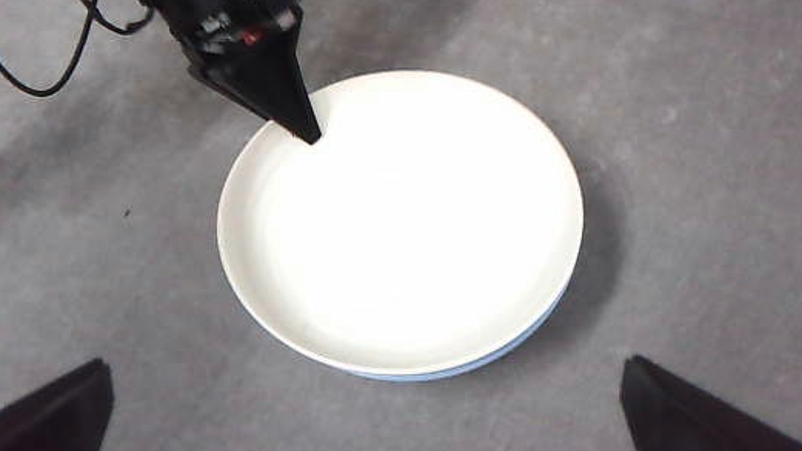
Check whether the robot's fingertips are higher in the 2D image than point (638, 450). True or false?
True.
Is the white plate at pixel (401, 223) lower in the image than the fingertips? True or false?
False.
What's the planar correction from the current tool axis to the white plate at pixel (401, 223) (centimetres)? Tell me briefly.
You'd move 2.2 cm right and 9.2 cm down.
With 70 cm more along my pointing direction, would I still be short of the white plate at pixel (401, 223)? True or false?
False
